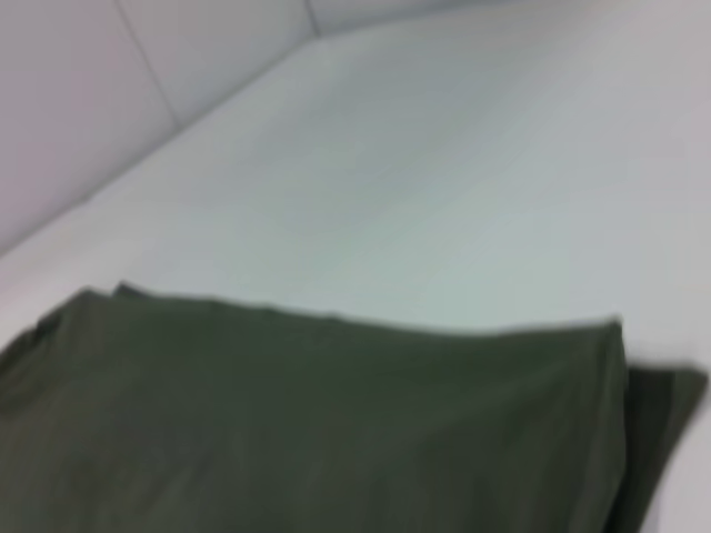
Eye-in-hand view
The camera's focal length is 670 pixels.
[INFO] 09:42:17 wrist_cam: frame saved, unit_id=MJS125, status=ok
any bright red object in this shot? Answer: No, nothing red.
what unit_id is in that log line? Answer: The unit_id is MJS125.
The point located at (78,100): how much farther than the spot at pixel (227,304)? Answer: Roughly 413 mm.
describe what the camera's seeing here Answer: A blurry close view of dark green cloth on a plain white surface, with a pale edge or wall with thin seams at the upper left.
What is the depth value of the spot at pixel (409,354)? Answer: Roughly 437 mm.
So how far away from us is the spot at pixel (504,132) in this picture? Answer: Roughly 670 mm.
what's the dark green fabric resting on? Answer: The dark green fabric is lying on a smooth white surface.
